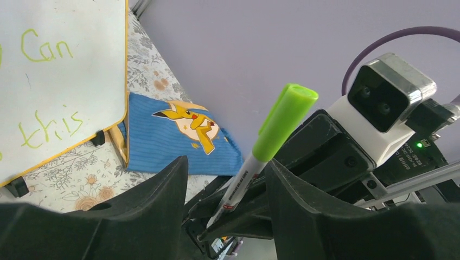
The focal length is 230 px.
Of the two candidates, the marker at pixel 298,97 and the whiteboard at pixel 63,36, the one nearest the TCP is the marker.
